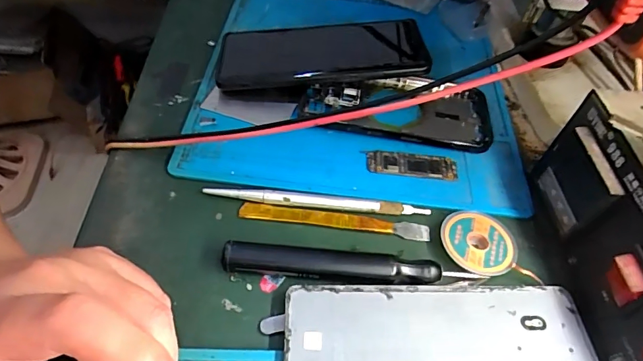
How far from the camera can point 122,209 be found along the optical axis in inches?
10.38

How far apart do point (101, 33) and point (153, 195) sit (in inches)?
51.67

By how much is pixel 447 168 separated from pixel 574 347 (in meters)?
0.131

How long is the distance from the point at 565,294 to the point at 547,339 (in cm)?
3.1

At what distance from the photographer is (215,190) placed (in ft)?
0.886

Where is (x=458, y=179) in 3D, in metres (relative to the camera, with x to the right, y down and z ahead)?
(0.097, -0.001, 0.297)

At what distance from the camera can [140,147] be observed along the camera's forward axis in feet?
0.929

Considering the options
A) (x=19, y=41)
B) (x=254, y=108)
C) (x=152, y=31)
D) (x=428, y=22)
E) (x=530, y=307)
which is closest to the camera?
(x=530, y=307)

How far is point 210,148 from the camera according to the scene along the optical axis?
11.65 inches

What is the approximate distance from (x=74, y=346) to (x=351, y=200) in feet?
0.576

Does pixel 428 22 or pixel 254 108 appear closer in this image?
pixel 254 108

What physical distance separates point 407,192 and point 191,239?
0.143m

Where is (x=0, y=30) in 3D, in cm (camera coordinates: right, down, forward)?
(-87.5, -40.9, 114.7)

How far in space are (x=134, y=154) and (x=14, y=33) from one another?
1190 millimetres

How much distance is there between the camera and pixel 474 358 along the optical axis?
21.6 centimetres

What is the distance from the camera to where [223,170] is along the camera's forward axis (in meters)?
0.284

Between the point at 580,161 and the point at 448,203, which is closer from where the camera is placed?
the point at 580,161

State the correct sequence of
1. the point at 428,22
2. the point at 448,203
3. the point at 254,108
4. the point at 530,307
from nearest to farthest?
the point at 530,307 → the point at 448,203 → the point at 254,108 → the point at 428,22

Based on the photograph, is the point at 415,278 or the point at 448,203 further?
the point at 448,203

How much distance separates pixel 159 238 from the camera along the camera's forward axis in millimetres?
254

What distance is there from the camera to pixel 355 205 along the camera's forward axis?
0.896ft

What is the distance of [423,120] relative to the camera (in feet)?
1.067

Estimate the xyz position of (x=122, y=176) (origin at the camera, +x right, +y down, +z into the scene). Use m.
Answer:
(-0.130, -0.002, 0.275)
